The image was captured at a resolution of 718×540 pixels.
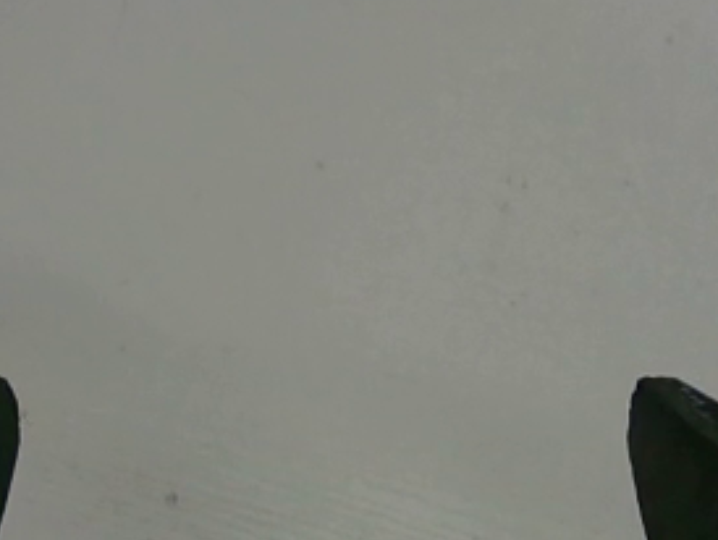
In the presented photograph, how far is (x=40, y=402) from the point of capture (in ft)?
1.225

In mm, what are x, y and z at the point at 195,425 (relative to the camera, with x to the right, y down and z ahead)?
(-62, 59, 384)

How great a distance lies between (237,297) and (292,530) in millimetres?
93

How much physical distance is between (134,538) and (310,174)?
165 mm

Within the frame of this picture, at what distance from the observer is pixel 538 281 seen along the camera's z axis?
444 mm

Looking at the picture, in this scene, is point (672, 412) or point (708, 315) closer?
point (672, 412)

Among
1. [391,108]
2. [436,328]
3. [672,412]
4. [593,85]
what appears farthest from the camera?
[593,85]

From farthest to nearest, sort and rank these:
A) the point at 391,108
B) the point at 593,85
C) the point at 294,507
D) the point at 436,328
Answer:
1. the point at 593,85
2. the point at 391,108
3. the point at 436,328
4. the point at 294,507

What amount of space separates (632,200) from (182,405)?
0.746 feet

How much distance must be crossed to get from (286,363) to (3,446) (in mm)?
256

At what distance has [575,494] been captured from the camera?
411 mm

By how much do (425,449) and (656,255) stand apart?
14.7 centimetres

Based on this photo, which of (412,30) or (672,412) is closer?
(672,412)

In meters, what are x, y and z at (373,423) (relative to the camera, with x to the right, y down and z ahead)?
(0.006, 0.060, 0.401)

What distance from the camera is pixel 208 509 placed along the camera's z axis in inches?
14.71

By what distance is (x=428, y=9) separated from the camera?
485mm

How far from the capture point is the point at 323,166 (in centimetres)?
43.9

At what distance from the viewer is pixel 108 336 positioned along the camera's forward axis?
38.8 cm

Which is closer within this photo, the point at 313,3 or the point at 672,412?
the point at 672,412

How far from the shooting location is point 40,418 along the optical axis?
37.1 centimetres

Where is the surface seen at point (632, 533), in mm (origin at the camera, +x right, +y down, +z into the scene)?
(111, 106, 411)

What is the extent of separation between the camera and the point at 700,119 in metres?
0.502
